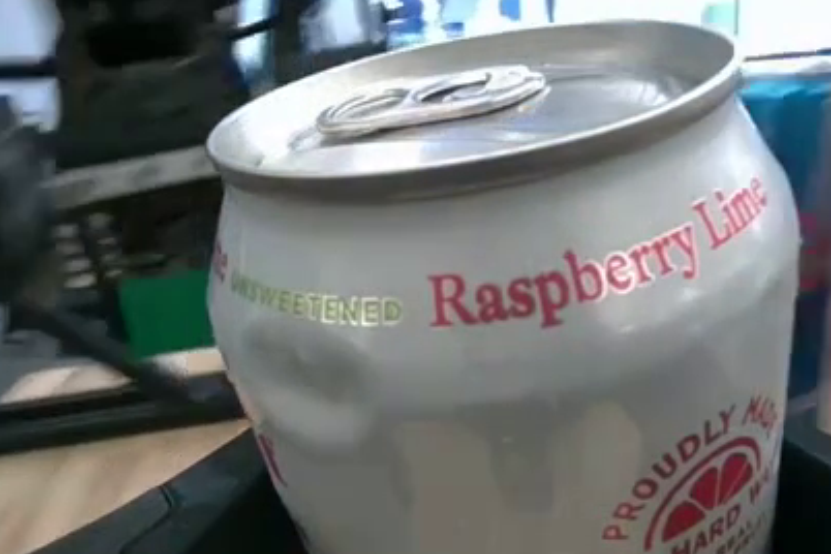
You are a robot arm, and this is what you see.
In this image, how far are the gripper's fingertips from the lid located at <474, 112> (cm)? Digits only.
5.6
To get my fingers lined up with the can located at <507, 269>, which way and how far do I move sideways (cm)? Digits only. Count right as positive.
-0.8
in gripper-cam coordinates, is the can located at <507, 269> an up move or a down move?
up
